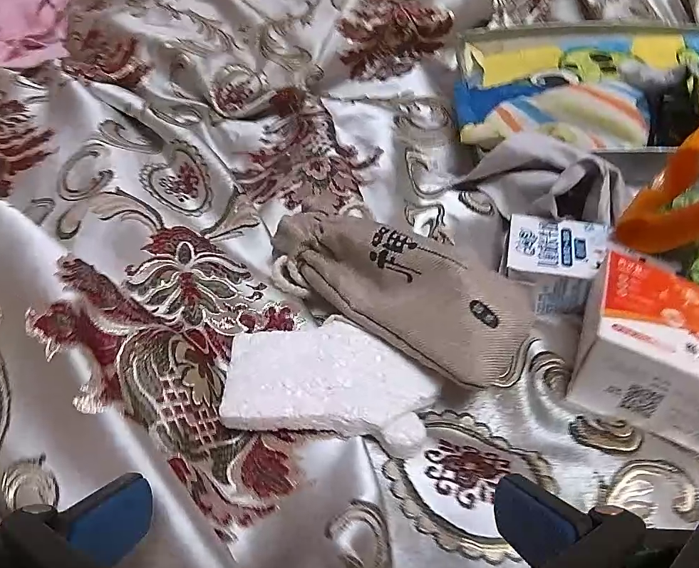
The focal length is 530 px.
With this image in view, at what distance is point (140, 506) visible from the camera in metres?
0.119

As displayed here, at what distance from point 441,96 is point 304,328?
0.321 meters

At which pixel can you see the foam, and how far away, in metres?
[325, 382], 0.232 metres

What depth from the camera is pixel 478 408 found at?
0.790 feet

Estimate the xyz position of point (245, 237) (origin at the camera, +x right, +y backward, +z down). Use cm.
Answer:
(-6.1, -31.4, -2.8)

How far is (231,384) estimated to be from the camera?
9.24 inches

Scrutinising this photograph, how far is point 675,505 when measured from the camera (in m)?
0.179

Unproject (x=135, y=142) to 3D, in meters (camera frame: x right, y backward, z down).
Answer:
(-0.170, -0.397, -0.118)

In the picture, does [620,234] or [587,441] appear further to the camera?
[620,234]

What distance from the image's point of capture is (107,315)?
8.39 inches

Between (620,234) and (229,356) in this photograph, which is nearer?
(229,356)

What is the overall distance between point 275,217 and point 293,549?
8.32 inches

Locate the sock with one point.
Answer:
[406, 298]

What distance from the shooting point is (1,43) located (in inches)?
21.74

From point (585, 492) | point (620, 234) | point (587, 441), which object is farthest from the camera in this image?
point (620, 234)

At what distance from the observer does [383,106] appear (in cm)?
48.8

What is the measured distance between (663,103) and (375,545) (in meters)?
0.405

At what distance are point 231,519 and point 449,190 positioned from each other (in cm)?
27.6

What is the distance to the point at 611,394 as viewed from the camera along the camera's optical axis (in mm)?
224
